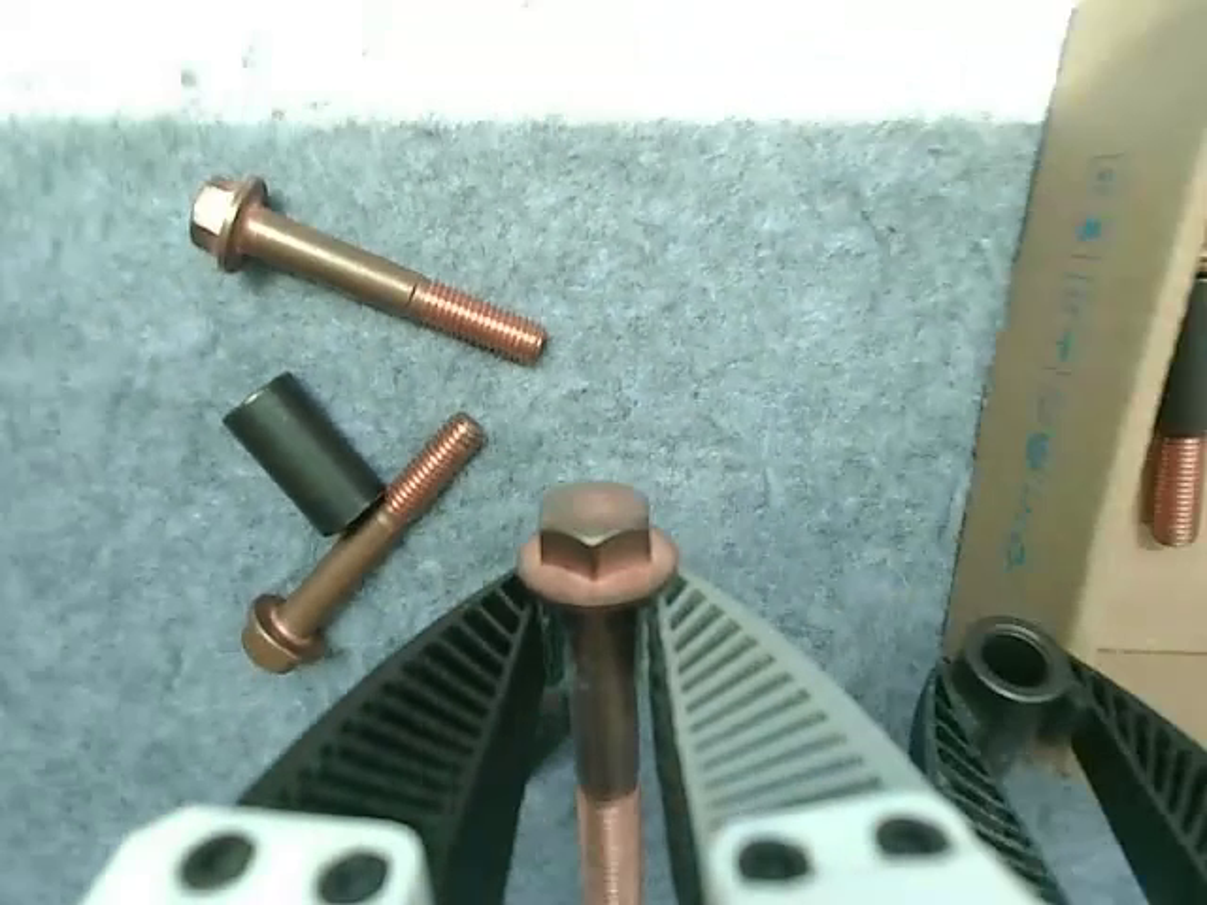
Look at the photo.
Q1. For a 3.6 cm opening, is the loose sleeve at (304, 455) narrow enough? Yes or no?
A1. yes

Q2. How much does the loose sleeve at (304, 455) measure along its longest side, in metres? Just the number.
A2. 0.034

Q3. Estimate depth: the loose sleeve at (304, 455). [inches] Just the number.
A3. 7.2

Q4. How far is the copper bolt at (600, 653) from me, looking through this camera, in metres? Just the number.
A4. 0.113

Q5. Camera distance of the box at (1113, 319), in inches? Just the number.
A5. 6.1

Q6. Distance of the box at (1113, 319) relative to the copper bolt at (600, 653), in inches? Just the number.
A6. 4.5

